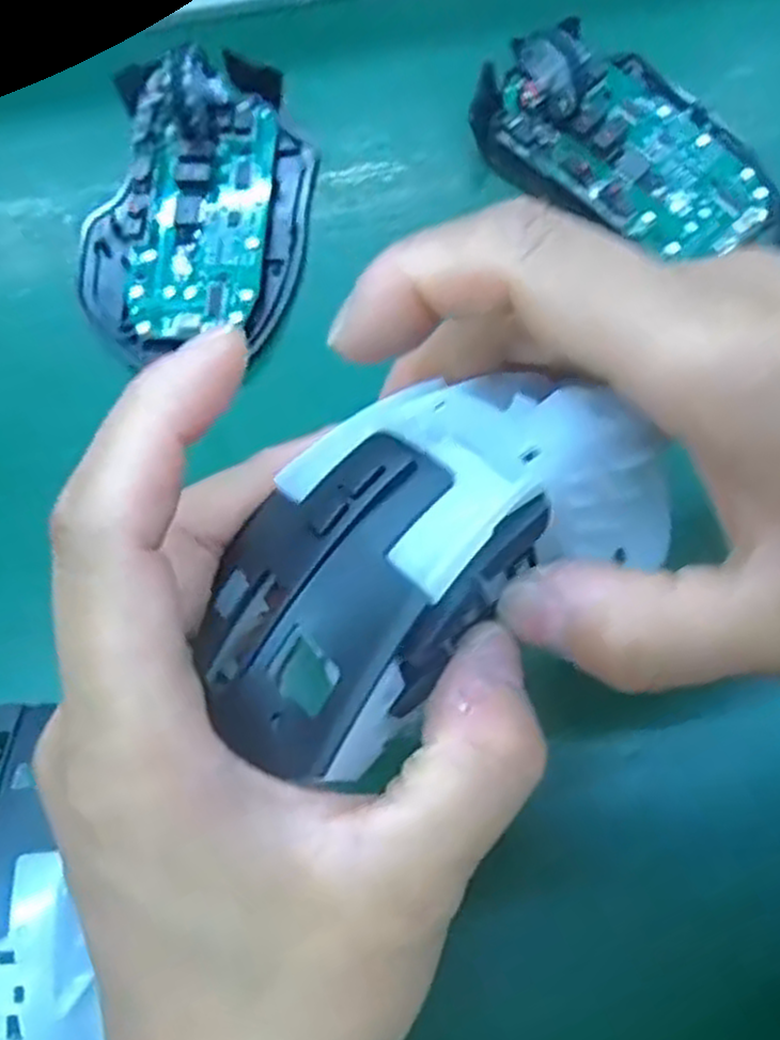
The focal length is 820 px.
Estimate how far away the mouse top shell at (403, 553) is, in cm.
15.3
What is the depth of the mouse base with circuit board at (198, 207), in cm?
28.0
